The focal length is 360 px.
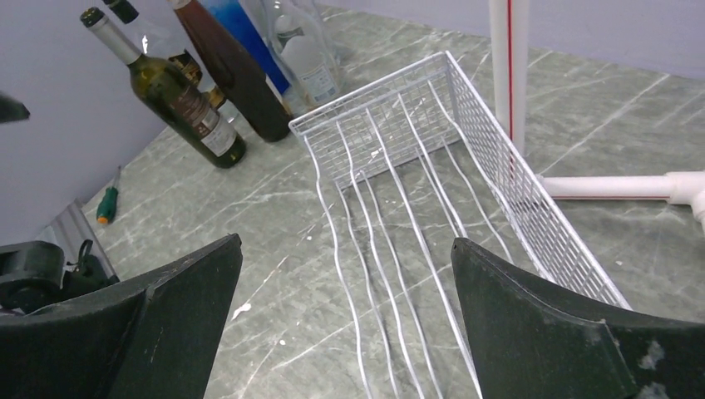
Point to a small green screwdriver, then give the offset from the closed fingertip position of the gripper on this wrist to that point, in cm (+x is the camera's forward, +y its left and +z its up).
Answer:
(107, 209), offset (55.1, 48.7, -0.3)

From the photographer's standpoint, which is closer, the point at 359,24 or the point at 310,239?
the point at 310,239

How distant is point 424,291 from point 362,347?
0.10 meters

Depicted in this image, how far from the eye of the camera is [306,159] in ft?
1.97

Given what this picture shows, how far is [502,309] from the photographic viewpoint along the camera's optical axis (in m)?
0.09

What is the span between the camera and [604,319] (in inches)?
2.41

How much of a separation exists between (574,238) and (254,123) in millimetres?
510

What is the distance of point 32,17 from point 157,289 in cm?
78.9

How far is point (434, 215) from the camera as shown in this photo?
468mm

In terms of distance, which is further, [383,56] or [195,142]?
[383,56]

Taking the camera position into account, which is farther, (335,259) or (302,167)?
(302,167)

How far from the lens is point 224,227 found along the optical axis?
0.58 m

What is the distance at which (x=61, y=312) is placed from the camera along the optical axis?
2.76 inches

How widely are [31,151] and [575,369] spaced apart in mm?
913

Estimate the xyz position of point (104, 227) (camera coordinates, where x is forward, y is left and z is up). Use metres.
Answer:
(0.694, 0.494, -0.057)

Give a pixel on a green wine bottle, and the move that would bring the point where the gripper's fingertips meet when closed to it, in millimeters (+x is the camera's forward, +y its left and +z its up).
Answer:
(179, 92), offset (384, 262, 175)

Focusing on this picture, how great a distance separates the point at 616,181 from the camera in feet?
1.26

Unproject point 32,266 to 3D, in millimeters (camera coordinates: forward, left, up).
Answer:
(484, 444, -93)

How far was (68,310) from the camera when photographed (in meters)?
0.07
